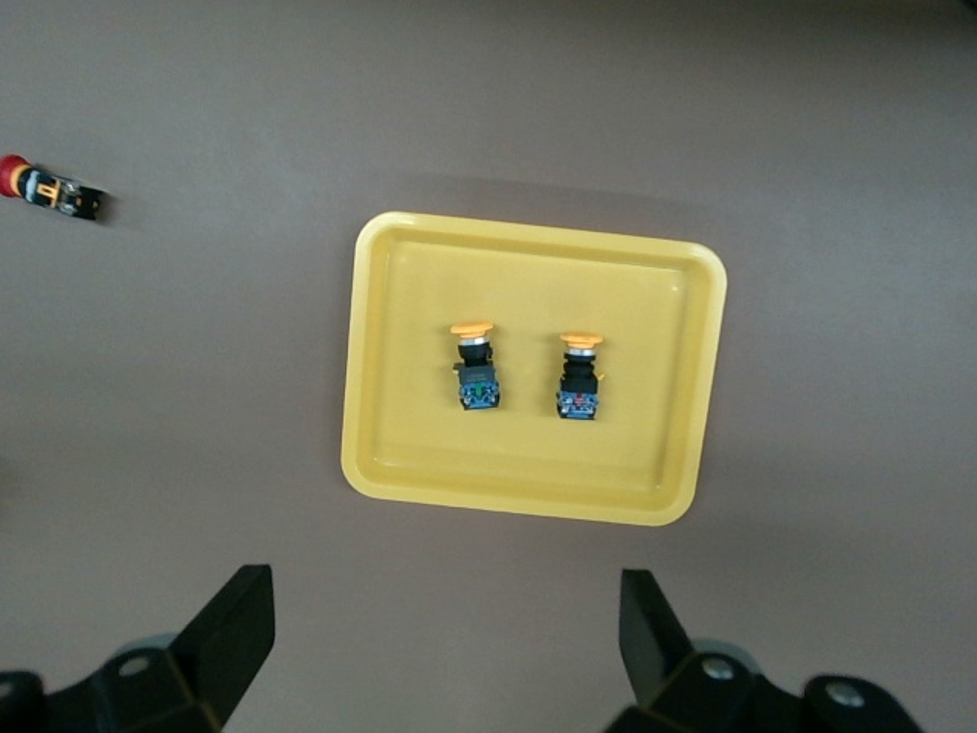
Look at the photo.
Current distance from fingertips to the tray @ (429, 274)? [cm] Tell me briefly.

Straight-line range from the fingertips to the tray @ (429, 274): 42.2 centimetres.

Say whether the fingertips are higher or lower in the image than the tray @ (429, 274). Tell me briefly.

The fingertips are lower in the image.

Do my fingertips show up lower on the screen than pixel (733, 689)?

No.

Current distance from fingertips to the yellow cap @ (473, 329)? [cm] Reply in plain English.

Straight-line range from the fingertips to the yellow cap @ (473, 329): 38.8 centimetres.

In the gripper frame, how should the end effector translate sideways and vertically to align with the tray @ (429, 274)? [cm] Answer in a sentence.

To center the tray @ (429, 274) on the tool axis, the gripper moves 4.4 centimetres left and 10.2 centimetres up.

